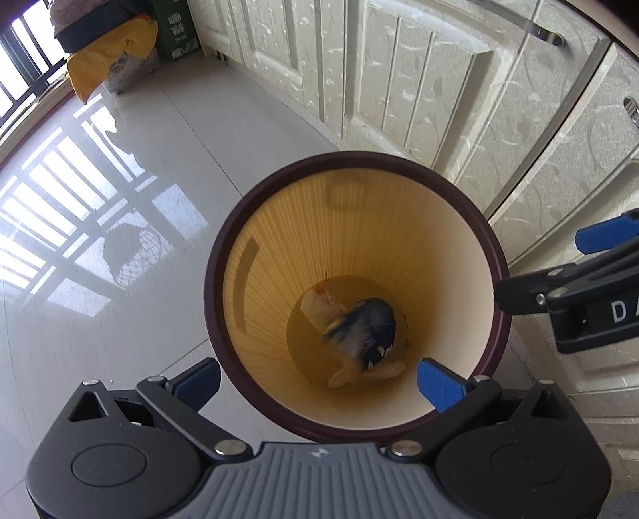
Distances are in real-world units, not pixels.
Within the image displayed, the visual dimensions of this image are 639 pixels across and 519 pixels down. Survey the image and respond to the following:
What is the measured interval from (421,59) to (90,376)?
747mm

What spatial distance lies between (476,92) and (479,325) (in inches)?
8.97

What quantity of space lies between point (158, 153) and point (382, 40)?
60.4 centimetres

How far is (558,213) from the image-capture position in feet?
0.709

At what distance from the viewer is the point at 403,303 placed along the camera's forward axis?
430 millimetres

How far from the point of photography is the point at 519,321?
36.7cm

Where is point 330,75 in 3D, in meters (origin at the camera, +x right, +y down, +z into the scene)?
(0.018, -0.349, 0.387)

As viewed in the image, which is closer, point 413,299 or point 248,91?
point 413,299

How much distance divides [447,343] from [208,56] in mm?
1127

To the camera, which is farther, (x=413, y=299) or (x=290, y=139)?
(x=290, y=139)

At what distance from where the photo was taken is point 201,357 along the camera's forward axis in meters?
0.464

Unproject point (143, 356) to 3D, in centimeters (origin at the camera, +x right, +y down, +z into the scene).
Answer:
(-31.9, 11.7, 46.6)

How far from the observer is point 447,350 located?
28.7cm

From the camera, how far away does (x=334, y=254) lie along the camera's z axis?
404 mm

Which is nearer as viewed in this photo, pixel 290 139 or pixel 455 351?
pixel 455 351

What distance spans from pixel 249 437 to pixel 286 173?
15.16 inches

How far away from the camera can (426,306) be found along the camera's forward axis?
36.8 cm

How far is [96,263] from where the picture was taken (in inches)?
20.98

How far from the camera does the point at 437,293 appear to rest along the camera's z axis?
332 millimetres

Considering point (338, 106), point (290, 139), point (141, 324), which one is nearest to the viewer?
point (338, 106)

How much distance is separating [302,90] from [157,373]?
597 mm

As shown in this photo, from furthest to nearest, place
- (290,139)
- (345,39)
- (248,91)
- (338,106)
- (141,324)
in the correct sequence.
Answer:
(248,91)
(290,139)
(141,324)
(338,106)
(345,39)

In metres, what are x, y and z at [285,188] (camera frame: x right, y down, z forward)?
(-0.030, -0.094, 0.259)
